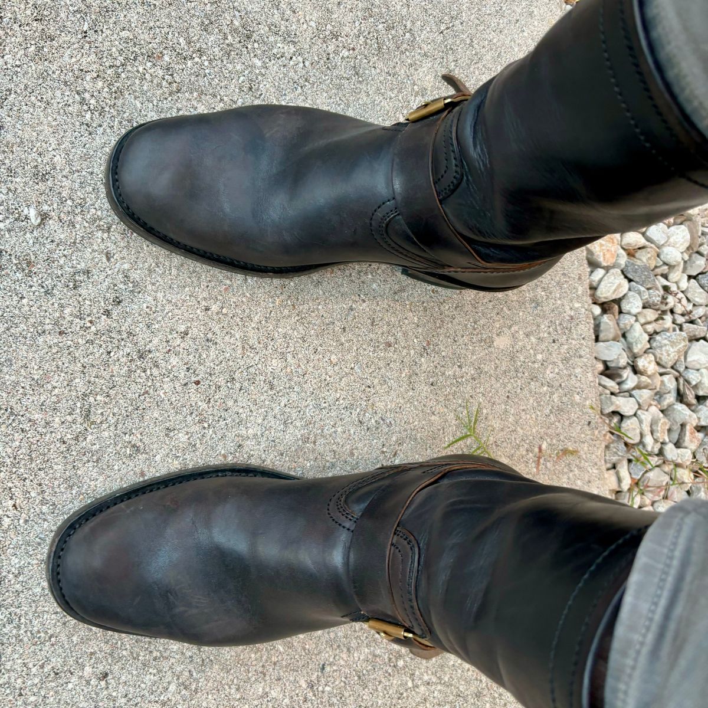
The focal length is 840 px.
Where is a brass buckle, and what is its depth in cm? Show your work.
Location: (394, 631)
Opposite edges: (366, 622), (432, 644)
Apparent size = √((432 - 366)² + (644 - 622)²) = 70 px
Actual size ≈ 3.9 cm
Depth = focal length · actual size / apparent size = 840 · 3.9 / 70 = 46.8 cm
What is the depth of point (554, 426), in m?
0.665
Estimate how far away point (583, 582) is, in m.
0.346
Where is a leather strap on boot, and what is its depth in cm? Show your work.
Location: (425, 192)
Opposite edges: (415, 108), (455, 272)
Apparent size = √((455 - 415)² + (272 - 108)²) = 169 px
Actual size ≈ 9.9 cm
Depth = focal length · actual size / apparent size = 840 · 9.9 / 169 = 49.2 cm
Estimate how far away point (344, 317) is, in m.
0.608
